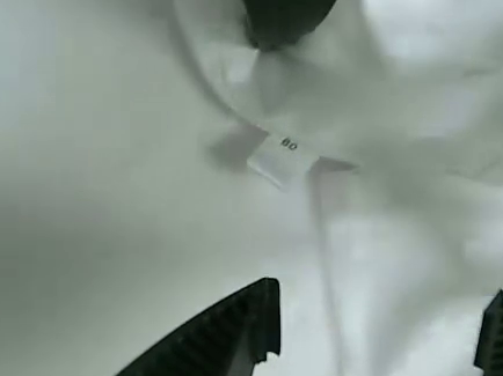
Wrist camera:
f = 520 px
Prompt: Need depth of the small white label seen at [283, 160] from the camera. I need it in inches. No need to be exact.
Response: 6 in

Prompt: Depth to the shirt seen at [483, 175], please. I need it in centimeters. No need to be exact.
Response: 16 cm

